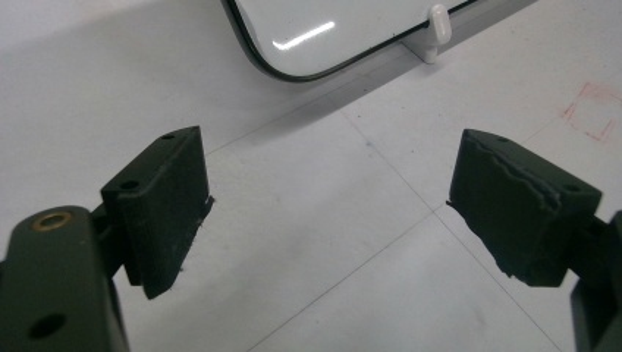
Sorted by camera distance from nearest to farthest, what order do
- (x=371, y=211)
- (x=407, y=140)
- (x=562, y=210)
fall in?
(x=562, y=210)
(x=371, y=211)
(x=407, y=140)

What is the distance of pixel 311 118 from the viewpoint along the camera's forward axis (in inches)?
7.21

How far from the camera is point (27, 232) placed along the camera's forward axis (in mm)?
64

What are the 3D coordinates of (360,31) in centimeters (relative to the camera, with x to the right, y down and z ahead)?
(2.7, -7.6, 16.7)

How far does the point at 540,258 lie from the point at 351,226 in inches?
3.44

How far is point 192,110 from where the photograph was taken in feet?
0.598

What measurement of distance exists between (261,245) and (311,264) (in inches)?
0.96

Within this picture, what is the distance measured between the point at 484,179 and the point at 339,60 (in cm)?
10.6

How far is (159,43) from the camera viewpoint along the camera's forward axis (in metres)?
0.207

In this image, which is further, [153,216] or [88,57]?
[88,57]

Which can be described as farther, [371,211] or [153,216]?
[371,211]

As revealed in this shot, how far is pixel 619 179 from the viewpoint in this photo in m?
0.174

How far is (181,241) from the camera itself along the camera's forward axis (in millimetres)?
81

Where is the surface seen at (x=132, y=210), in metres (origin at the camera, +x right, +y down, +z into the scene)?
(-0.038, 0.008, 0.068)

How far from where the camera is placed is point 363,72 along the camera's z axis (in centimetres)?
20.2

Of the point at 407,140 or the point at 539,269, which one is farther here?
the point at 407,140

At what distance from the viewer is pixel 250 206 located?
156 mm

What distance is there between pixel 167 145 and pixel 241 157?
0.266ft

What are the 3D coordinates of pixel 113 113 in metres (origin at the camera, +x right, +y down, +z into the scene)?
(-0.111, -0.035, 0.179)

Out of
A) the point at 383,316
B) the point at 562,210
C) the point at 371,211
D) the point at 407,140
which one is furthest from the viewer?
the point at 407,140

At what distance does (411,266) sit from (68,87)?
0.215 m

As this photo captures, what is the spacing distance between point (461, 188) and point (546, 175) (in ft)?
0.077

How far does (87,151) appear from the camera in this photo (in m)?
0.166
